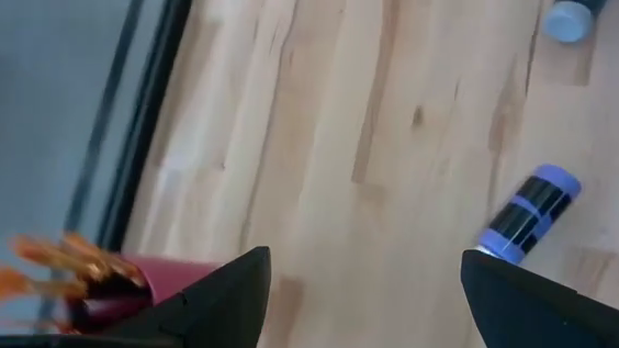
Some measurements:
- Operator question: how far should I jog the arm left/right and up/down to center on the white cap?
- 16.9 centimeters to the right, then 9.3 centimeters up
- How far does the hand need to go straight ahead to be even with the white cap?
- 20.4 centimeters
